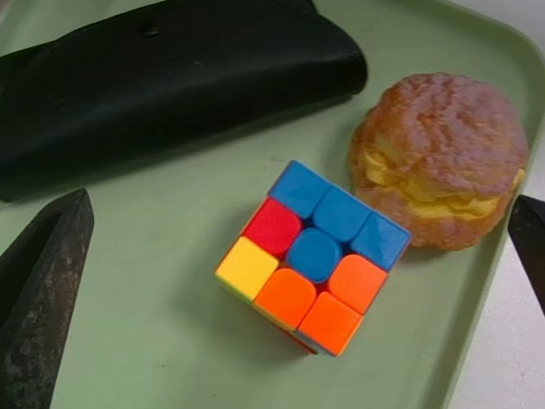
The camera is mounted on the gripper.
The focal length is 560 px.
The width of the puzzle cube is 5.5 cm.
